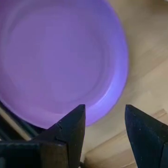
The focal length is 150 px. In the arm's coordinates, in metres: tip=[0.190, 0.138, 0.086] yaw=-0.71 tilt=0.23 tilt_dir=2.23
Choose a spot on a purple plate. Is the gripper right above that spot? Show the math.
Purple plate: pixel (50, 60)
Going straight down, the gripper lands at: (116, 82)
Gap right in the picture ≈ -0.092 m
Gap up in the picture ≈ 0.021 m
Picture right, in the arm's axes = (cos(yaw), sin(yaw)) = (cos(-0.71), sin(-0.71)) = (0.758, -0.652)
Picture up, in the arm's axes = (-sin(yaw), cos(yaw)) = (0.652, 0.758)
Move = gap right · picture right + gap up · picture up = -0.092 · (0.758, -0.652) + 0.021 · (0.652, 0.758) = (-0.056, 0.076) m
New position = tip + move = (0.190, 0.138) + (-0.056, 0.076) = (0.134, 0.214) m
Length of the move = √((-0.056)² + 0.076²) = 0.094 m
Lined up (within 0.02 m)? 0.094 ≥ 0.02, so no
